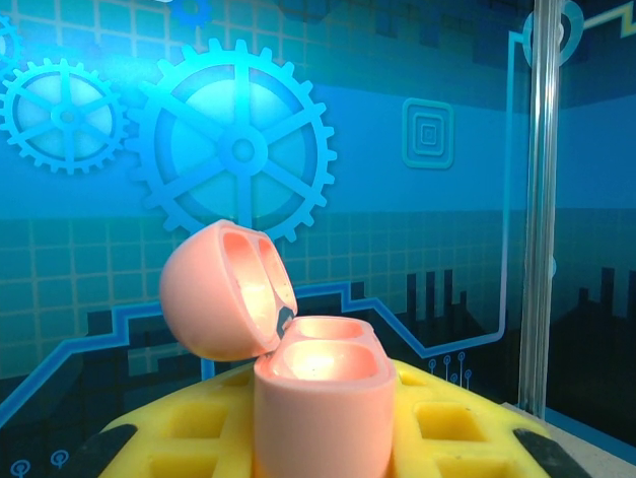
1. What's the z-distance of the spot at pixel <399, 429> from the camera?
~2.4 inches
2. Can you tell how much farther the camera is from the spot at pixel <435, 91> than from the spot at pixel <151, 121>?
~7.9 inches
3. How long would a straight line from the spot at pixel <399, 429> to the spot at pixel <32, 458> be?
~21.8 inches
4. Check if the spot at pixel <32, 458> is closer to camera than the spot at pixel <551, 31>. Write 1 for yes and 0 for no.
1
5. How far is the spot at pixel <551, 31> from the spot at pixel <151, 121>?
~29.6 inches
